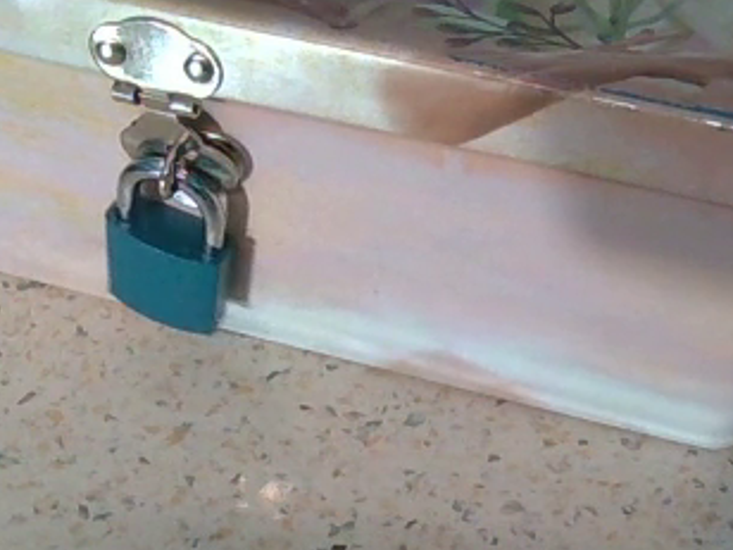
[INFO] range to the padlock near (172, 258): 180 mm
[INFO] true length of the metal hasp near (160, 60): 23 mm
